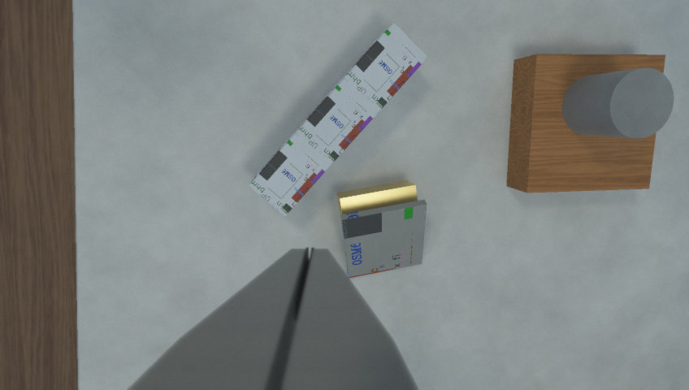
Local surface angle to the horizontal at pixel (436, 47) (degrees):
0
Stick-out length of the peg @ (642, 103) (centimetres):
5.3
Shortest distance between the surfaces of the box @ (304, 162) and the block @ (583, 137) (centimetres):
8.9
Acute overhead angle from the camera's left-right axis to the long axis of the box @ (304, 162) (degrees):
48
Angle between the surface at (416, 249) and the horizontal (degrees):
31
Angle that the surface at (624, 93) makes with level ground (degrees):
0
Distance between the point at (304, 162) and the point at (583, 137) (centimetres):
23.0
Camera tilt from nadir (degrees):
12
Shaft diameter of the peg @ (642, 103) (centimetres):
4.8
